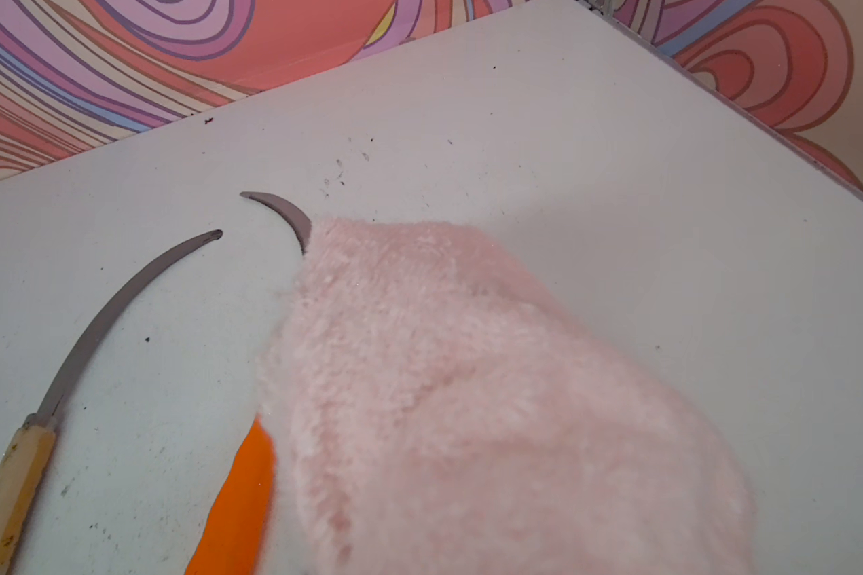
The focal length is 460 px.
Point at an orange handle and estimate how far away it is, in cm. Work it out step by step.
Pixel: (219, 573)
Edge pixels: (203, 534), (256, 557)
Span in the image = √((256 − 203)² + (557 − 534)²) = 58 px
Physical span ≈ 2.8 cm
Distance from the camera = focal length × physical span / span in the image = 460 × 2.8 / 58 = 22.2 cm
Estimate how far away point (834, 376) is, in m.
0.227
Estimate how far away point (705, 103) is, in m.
0.366
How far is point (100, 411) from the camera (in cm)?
29.3
